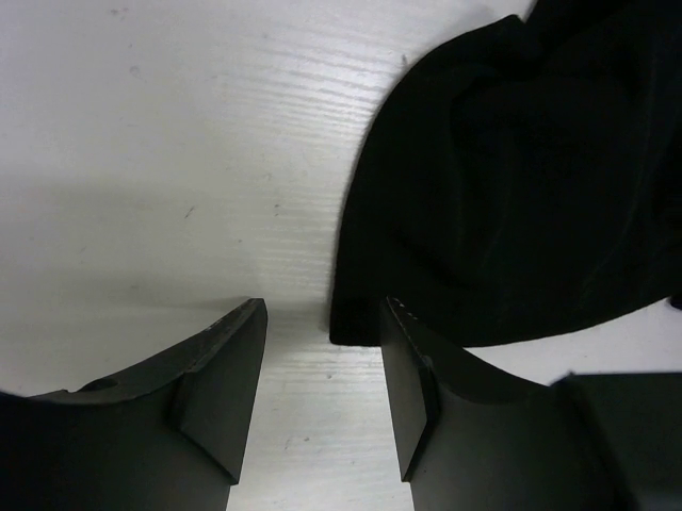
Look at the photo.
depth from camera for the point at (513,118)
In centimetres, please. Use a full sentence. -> The depth of the point at (513,118) is 15.7 cm.
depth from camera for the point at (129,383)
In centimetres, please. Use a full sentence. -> The depth of the point at (129,383) is 7.3 cm.
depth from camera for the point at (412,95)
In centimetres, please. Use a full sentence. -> The depth of the point at (412,95) is 14.7 cm.
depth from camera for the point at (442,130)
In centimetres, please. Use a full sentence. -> The depth of the point at (442,130) is 15.2 cm.
